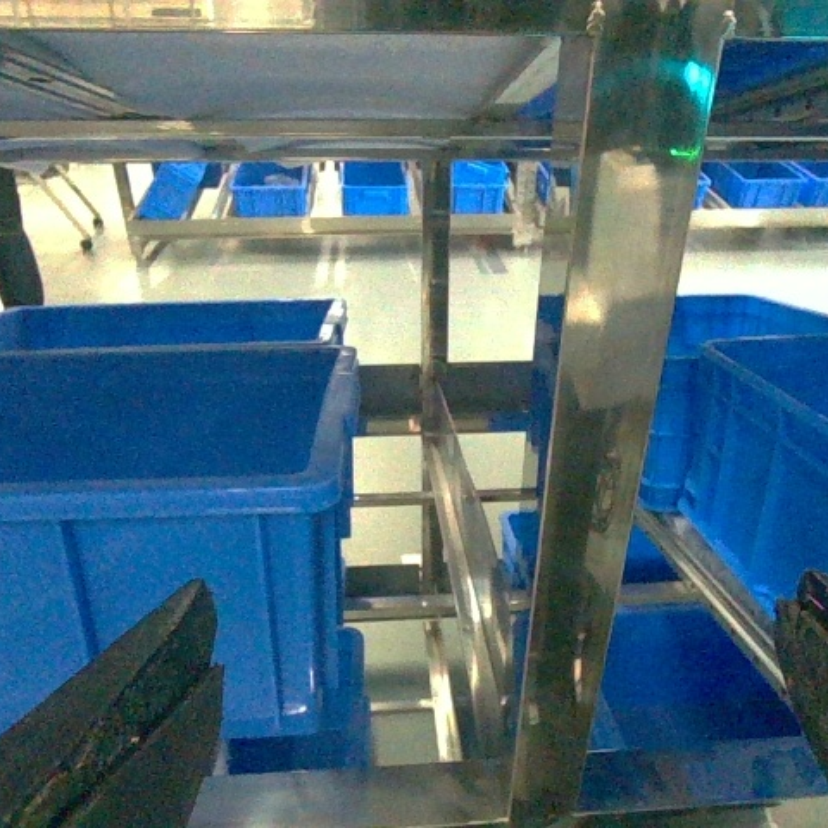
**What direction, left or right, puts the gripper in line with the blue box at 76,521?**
left

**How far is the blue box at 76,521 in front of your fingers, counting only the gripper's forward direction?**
0.209 meters

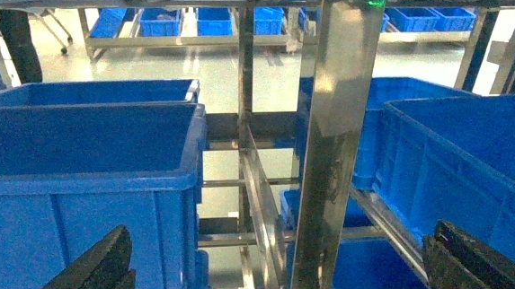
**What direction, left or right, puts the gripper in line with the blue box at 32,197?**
left

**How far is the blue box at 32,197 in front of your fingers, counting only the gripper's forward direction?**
0.206 meters

